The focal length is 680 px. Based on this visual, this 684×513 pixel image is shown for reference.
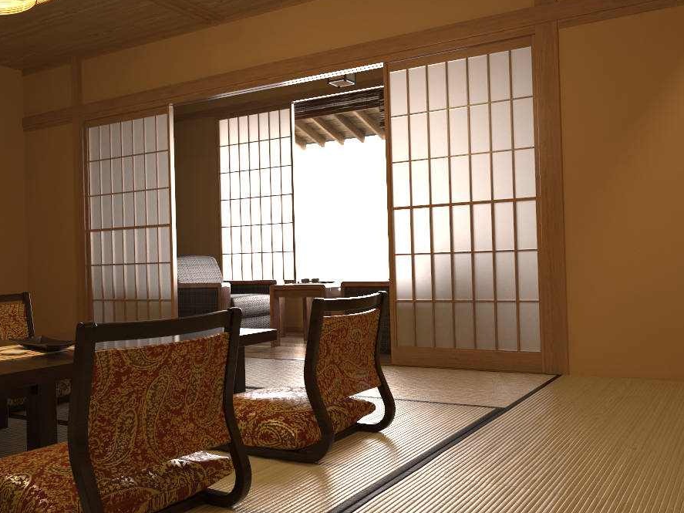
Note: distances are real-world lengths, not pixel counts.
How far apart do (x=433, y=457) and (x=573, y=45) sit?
2.56 m

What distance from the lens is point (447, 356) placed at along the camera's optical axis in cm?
418

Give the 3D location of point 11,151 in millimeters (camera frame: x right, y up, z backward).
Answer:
(-2965, 940, -6193)

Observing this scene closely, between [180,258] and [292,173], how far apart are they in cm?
143

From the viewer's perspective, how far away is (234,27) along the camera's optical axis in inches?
198

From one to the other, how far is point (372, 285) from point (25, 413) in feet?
7.84

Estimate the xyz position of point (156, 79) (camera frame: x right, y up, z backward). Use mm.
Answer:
(-1468, 1402, -5434)

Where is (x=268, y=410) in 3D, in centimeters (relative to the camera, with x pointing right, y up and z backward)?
(-26, -54, -240)

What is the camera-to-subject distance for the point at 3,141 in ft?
20.1

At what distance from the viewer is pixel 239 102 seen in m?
7.14

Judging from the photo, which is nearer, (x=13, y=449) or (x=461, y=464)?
(x=461, y=464)

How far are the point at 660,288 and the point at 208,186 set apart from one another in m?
5.03

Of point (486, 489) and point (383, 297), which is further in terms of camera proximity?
point (383, 297)

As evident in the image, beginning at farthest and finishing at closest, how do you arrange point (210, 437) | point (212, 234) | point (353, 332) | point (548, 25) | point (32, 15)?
point (212, 234) → point (32, 15) → point (548, 25) → point (353, 332) → point (210, 437)

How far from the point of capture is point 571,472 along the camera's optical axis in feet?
6.80

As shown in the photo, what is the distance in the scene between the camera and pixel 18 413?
324 cm

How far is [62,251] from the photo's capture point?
6.03 meters

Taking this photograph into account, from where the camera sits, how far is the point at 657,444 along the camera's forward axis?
2.34m

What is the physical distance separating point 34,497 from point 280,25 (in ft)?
12.7

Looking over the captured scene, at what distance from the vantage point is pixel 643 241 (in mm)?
3586

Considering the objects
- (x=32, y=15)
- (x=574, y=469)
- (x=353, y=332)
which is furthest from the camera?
(x=32, y=15)

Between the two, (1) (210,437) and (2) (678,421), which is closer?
(1) (210,437)

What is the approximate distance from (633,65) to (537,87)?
515 mm
